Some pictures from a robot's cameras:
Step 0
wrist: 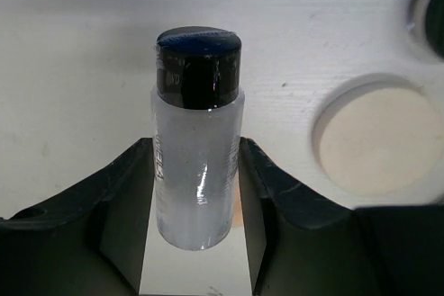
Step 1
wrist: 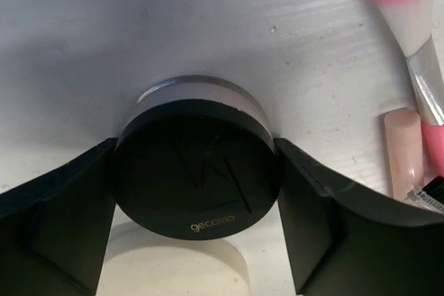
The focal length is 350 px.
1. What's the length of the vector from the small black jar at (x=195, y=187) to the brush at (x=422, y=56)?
93 mm.
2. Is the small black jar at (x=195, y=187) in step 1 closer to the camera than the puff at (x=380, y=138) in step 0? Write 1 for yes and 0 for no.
1
